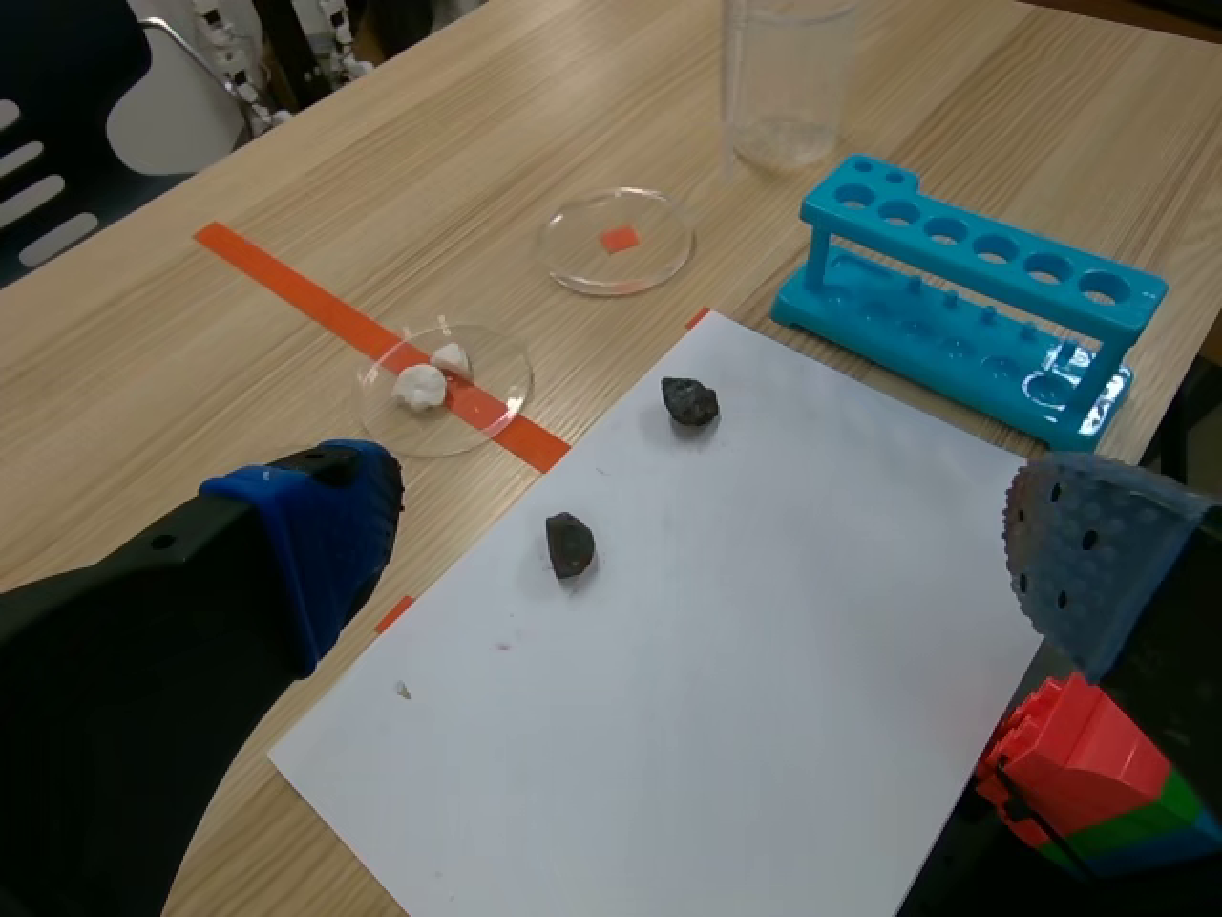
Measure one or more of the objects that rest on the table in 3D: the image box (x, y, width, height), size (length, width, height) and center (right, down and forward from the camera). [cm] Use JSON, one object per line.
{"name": "blue test tube rack", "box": [771, 155, 396, 296], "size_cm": [16.2, 5.8, 8.2], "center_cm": [16.4, -7.4, 35.0]}

